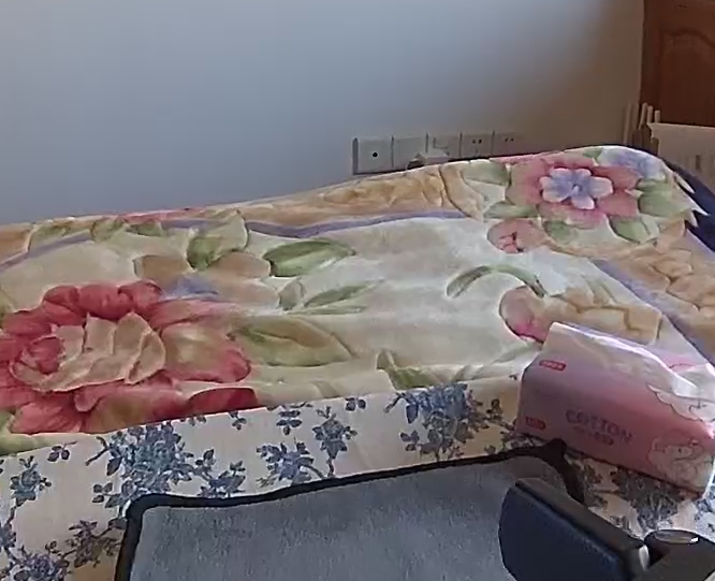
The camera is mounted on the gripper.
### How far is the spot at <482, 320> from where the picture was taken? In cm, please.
78.4 centimetres

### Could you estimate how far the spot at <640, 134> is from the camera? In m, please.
1.831 metres

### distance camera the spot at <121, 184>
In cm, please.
170.5 centimetres

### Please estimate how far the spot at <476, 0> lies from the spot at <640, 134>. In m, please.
0.506 metres

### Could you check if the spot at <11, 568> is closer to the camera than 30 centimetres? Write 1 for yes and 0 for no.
0

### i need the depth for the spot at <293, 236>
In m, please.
0.945 metres

